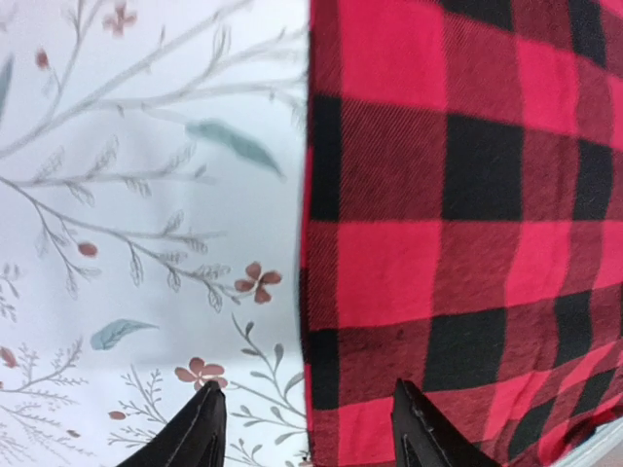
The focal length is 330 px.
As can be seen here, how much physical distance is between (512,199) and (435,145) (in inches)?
1.70

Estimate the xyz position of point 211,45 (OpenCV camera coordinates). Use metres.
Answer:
(-0.031, -0.058, 0.091)

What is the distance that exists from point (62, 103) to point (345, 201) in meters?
0.103

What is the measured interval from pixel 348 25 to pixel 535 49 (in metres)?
0.085

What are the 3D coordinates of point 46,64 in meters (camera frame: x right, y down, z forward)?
(-0.092, -0.058, 0.081)

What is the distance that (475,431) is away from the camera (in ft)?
0.447

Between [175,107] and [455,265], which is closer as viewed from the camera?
[175,107]

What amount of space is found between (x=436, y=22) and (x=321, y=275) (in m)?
0.100

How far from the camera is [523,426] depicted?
15.1cm

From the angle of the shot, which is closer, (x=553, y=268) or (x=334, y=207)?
(x=334, y=207)

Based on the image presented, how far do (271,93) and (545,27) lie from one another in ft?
0.415

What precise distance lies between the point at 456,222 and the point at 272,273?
2.72 inches

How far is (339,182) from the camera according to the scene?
10.5 centimetres

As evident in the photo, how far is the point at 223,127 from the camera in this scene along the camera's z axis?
9.8 cm

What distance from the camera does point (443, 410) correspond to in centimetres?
13.2

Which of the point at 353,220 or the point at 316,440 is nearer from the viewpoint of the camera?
the point at 353,220

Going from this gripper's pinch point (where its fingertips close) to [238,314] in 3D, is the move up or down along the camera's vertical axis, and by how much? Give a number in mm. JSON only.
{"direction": "up", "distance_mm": 22}

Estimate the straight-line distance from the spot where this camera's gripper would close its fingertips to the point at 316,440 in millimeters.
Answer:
55

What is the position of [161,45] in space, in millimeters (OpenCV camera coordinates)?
(-47, -59, 88)

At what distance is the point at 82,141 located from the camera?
0.090 m

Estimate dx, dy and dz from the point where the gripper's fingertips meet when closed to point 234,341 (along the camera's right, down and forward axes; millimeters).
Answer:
(-27, -11, 20)

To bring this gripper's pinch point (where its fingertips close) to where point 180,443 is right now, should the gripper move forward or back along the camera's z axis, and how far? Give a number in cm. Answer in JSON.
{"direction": "back", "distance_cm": 3.4}

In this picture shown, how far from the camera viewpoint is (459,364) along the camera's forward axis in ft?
0.425

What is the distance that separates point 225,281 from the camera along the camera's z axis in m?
0.109

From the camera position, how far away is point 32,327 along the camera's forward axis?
0.329 ft
